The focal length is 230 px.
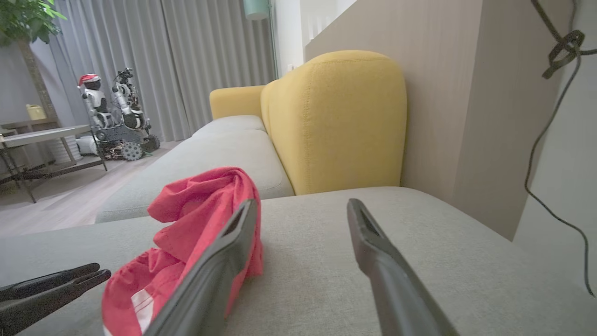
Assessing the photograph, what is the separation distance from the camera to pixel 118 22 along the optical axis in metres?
2.865

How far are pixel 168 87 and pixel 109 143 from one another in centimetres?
115.4

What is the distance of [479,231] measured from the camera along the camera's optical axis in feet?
1.154

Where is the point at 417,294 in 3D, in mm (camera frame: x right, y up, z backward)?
(31, -28, -61)

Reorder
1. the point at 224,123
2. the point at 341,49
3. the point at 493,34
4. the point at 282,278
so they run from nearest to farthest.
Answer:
the point at 282,278 < the point at 493,34 < the point at 341,49 < the point at 224,123

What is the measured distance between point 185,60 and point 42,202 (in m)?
2.459

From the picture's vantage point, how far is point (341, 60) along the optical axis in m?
0.556

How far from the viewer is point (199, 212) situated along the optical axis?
0.242m

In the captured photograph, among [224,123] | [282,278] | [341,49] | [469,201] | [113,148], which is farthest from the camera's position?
[113,148]

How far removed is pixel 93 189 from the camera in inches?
68.47

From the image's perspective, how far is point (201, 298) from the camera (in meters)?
0.068

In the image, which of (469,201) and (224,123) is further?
(224,123)

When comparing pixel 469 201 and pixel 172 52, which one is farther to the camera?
pixel 172 52

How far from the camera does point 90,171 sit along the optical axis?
7.207ft

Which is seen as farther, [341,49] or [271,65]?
[271,65]

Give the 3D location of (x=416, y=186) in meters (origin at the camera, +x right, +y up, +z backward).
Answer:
(0.327, 0.002, -0.643)

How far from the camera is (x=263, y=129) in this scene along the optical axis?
1.831 m

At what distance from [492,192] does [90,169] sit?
10.294 feet

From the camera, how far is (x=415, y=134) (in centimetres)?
61.7

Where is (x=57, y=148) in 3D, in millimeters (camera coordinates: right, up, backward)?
(-2780, 444, -2531)

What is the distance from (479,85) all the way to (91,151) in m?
3.783

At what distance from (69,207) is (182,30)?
273.1cm

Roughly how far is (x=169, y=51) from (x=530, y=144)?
3864 mm
